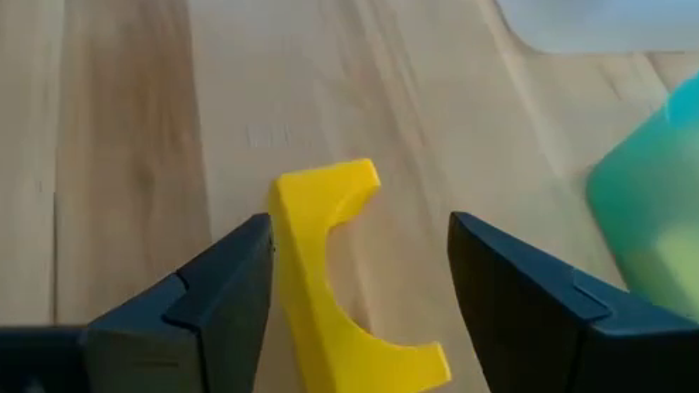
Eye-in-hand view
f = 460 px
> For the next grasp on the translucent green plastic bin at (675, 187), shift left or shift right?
In the photo, the translucent green plastic bin at (675, 187) is found to the right of the gripper.
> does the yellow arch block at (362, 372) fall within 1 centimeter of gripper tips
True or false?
False.
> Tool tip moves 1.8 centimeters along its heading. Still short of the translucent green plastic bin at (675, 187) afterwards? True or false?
True.
